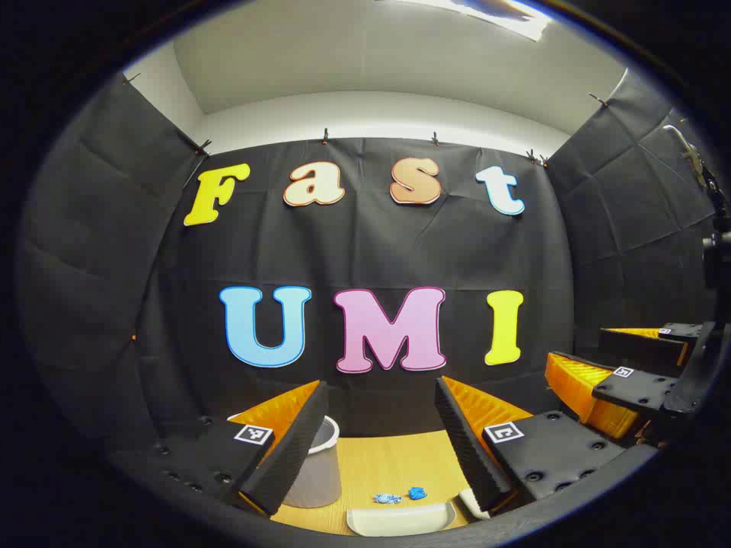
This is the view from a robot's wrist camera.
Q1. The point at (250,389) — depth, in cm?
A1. 59.7 cm

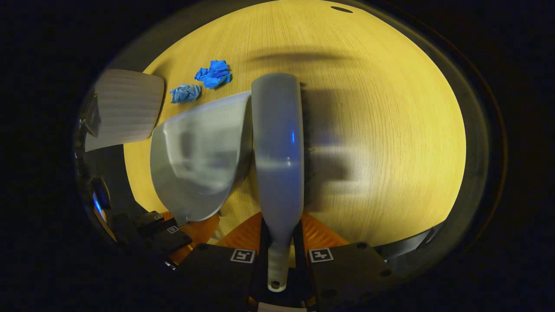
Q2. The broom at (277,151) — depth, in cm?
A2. 9.0 cm

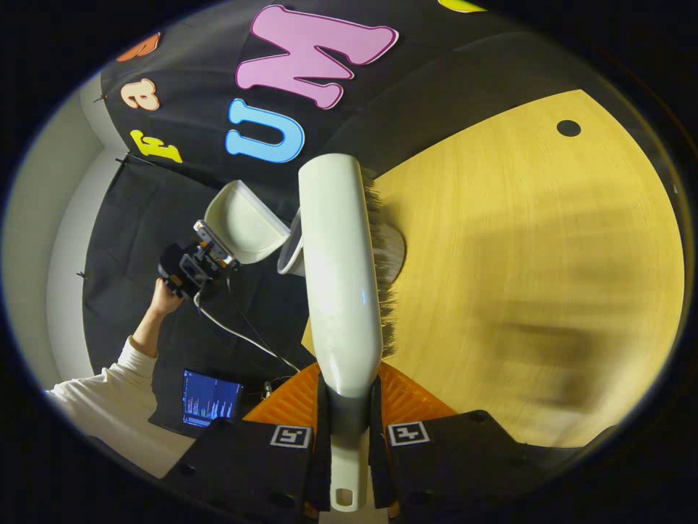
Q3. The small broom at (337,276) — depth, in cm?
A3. 10.6 cm

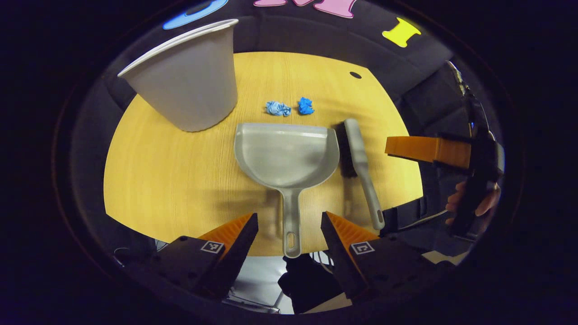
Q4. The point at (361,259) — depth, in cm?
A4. 5.7 cm

